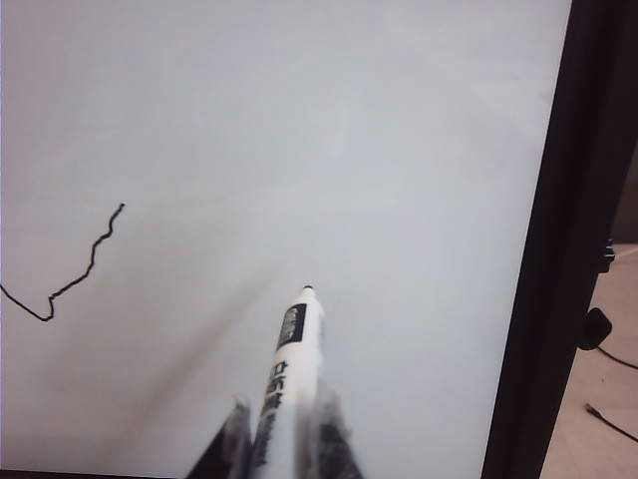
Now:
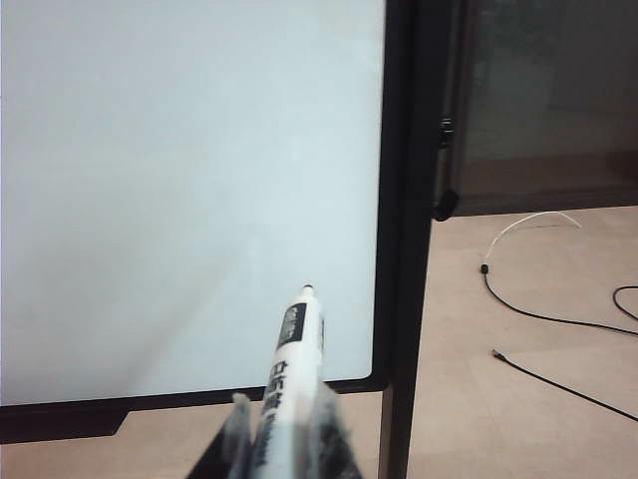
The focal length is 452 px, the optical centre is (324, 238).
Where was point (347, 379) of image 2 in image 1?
out of view
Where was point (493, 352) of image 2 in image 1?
[587, 407]
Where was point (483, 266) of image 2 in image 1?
hidden
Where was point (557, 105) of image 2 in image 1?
out of view
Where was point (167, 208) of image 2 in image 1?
[275, 316]
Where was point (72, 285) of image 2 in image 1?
[174, 379]
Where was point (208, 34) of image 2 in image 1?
[337, 153]
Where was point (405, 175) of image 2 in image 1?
[548, 304]
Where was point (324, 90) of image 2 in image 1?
[460, 210]
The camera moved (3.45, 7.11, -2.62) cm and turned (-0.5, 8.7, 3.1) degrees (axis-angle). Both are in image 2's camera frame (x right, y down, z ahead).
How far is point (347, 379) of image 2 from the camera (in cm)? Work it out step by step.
In image 1: out of view, so can't triangulate
Depth ≈ 39.7 cm
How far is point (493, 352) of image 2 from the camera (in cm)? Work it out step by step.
In image 1: (587, 407)
Lens distortion: small
Without the rotation = (587, 407) rotated by (0.5, -8.7, -3.1) degrees = (509, 379)
Shift in y = 379 - 352 = 27 px
Pixels from centre = 379 - 238 = 141 px
Depth = (focal length · move down - pixels from centre · move ahead) / shift = (452 · 7.11 - 141 · (-2.62)) / 27 = (3213.72 - (-369.42)) / 27 = 3583.14 / 27 = 132.7 cm
